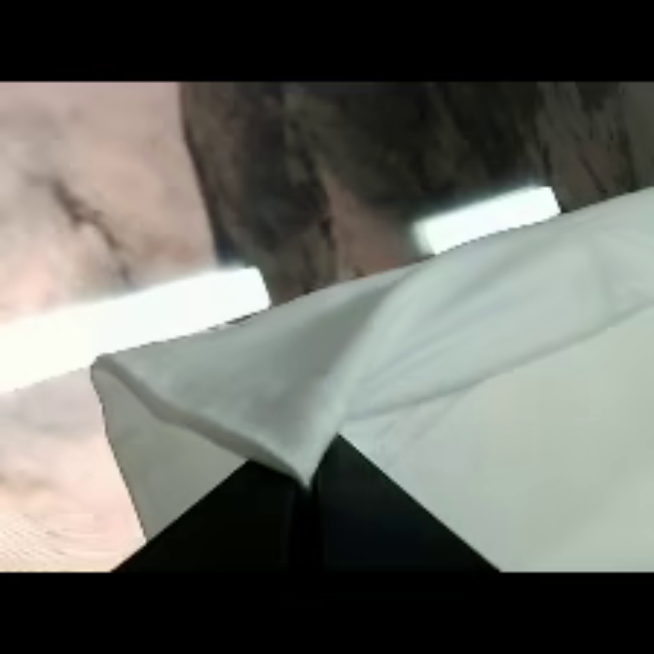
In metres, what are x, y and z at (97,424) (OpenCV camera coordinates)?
(-0.076, 0.032, 0.258)

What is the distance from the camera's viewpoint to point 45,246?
262mm

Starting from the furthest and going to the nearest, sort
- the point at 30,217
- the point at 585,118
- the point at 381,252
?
the point at 585,118, the point at 381,252, the point at 30,217

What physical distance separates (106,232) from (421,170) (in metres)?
0.19

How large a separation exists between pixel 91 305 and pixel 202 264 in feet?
0.17

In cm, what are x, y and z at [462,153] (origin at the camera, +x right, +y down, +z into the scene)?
(9.4, -11.0, 41.6)

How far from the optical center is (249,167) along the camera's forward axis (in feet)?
1.06

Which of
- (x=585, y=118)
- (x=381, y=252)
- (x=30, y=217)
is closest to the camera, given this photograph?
(x=30, y=217)

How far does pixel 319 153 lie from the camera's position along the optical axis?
35.1 cm

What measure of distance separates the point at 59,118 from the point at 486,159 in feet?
0.84

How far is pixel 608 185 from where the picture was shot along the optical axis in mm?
496

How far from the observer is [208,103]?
1.043ft

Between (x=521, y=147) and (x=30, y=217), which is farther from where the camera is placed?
(x=521, y=147)

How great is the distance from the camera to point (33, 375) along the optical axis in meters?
0.25

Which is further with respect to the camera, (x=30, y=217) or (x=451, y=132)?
(x=451, y=132)

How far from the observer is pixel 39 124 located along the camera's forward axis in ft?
0.89

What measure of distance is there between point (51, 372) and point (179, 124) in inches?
4.90

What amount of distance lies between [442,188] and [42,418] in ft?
0.83

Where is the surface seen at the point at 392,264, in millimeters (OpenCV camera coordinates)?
(45, -38, 362)

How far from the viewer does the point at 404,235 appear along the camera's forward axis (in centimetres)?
37.2

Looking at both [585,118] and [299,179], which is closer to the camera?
[299,179]

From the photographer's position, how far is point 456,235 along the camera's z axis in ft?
1.30

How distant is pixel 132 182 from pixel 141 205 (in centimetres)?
1.0
